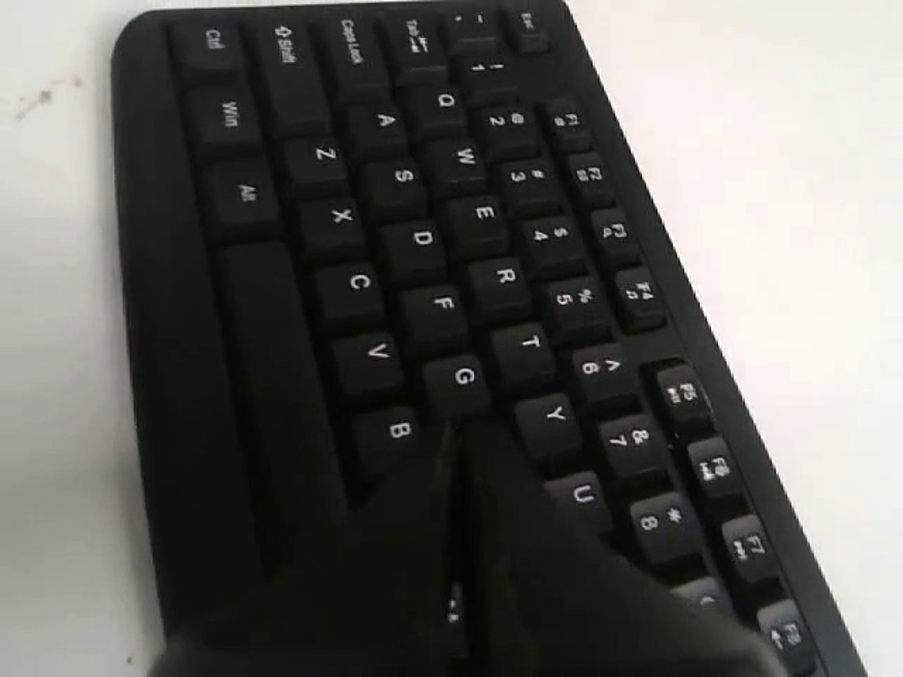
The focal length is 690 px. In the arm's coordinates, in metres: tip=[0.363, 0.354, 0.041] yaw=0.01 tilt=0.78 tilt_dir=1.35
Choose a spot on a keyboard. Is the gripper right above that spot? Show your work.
Keyboard: at (390, 224)
Where the gripper would land: (417, 525)
Error right in the picture ≈ -0.009 m
Error up in the picture ≈ 0.074 m
Picture right, in the arm's axes = (cos(yaw), sin(yaw)) = (cos(0.01), sin(0.01)) = (1.000, 0.010)
Picture up, in the arm's axes = (-sin(yaw), cos(yaw)) = (-0.010, 1.000)
Move = error right × picture right + error up × picture up = -0.009 × (1.000, 0.010) + 0.074 × (-0.010, 1.000) = (-0.010, 0.074) m
Target = tip + move = (0.363, 0.354) + (-0.010, 0.074) = (0.353, 0.428) m
Distance to move = √((-0.010)² + 0.074²) = 0.075 m
Lined up (within 0.02 m)? 0.075 ≥ 0.02, so no
